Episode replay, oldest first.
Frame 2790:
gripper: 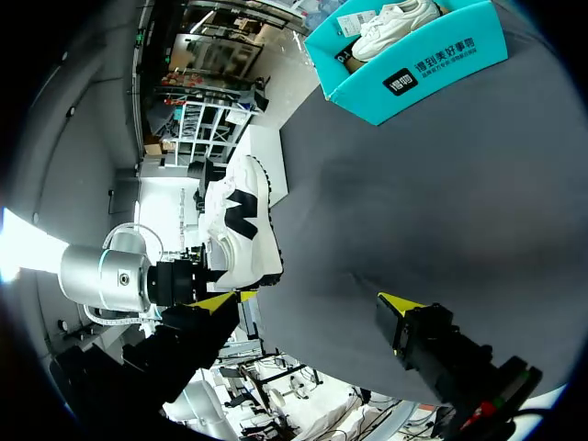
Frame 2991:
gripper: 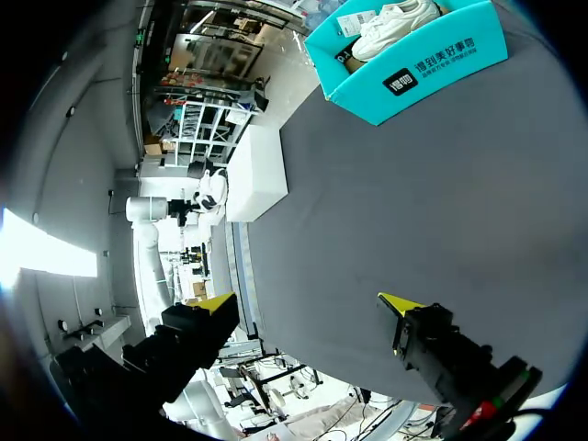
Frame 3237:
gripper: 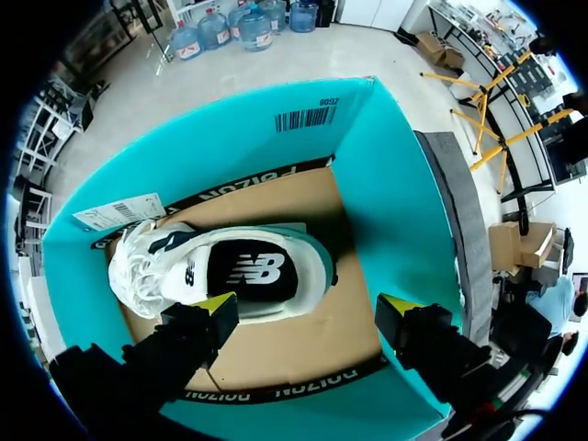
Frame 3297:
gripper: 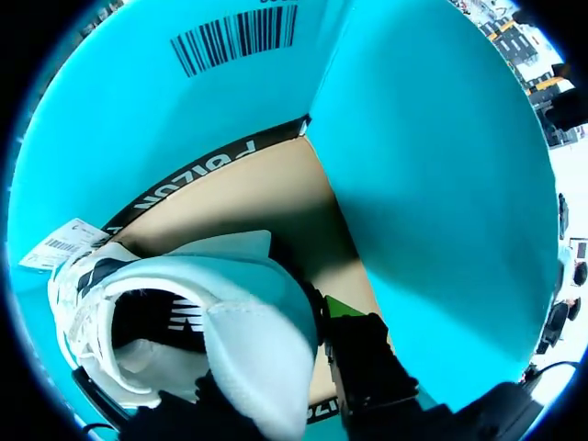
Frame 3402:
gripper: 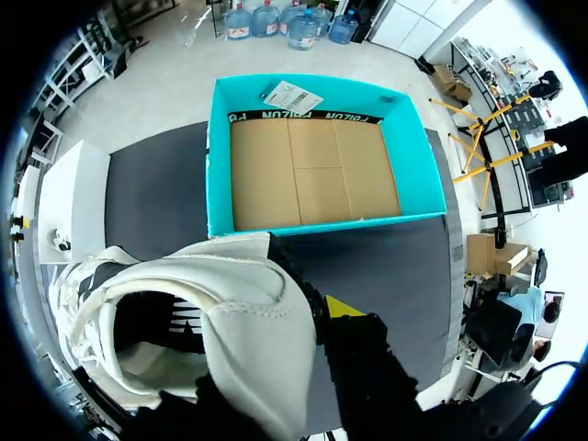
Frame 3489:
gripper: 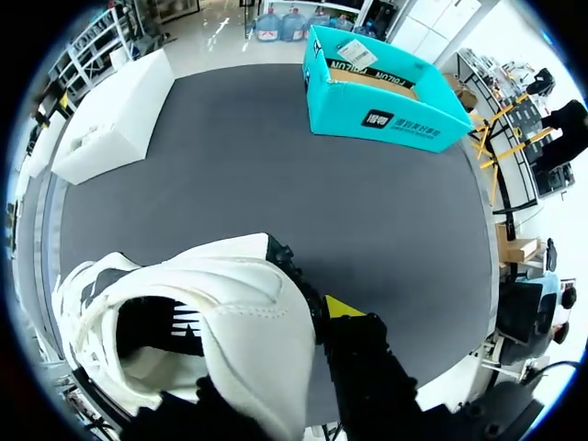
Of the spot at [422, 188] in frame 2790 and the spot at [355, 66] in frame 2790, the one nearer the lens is the spot at [422, 188] in frame 2790.
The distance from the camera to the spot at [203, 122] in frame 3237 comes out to 0.088 metres.
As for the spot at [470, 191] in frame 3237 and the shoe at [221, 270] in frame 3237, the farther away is the spot at [470, 191] in frame 3237.
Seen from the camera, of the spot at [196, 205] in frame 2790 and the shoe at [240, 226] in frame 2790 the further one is the spot at [196, 205] in frame 2790.
